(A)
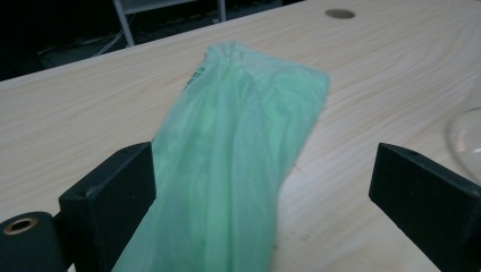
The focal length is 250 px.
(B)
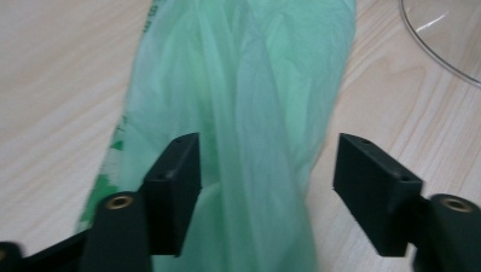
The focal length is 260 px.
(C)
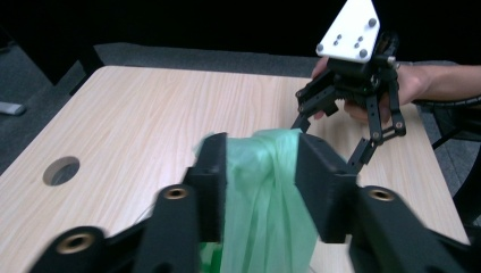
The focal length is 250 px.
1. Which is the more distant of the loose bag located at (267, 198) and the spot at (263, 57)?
the spot at (263, 57)
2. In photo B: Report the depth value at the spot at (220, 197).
108 mm
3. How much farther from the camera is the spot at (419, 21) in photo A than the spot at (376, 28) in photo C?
158 mm
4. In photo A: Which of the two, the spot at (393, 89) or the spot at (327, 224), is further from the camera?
the spot at (393, 89)
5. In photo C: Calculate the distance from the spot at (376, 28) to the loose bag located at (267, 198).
188 mm
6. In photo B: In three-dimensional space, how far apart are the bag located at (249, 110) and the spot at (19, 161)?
118 mm
